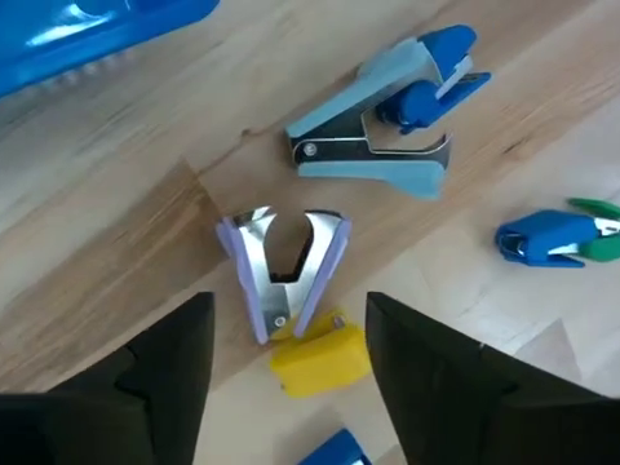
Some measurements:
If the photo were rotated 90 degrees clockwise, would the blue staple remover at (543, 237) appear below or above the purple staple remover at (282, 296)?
below
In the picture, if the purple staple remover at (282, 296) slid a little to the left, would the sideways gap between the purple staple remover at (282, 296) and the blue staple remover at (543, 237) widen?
yes
